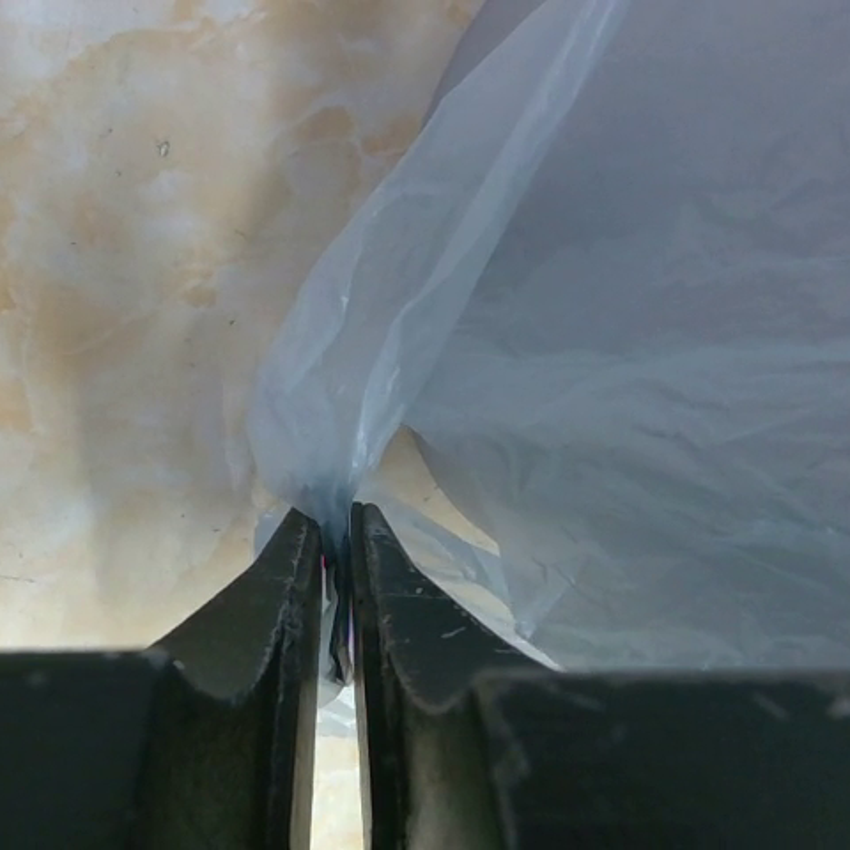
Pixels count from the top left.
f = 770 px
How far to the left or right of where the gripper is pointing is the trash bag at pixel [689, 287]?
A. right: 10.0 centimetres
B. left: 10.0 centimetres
A
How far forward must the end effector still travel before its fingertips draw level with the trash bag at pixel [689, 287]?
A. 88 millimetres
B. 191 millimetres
A
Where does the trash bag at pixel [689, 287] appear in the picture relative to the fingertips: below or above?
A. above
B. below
A
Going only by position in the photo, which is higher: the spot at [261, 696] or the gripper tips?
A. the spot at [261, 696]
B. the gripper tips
B
